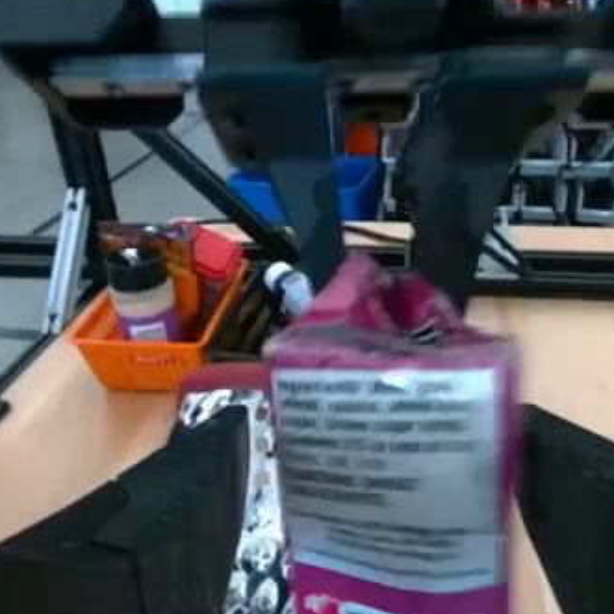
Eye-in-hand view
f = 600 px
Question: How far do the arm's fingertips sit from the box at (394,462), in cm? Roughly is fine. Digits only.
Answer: 1

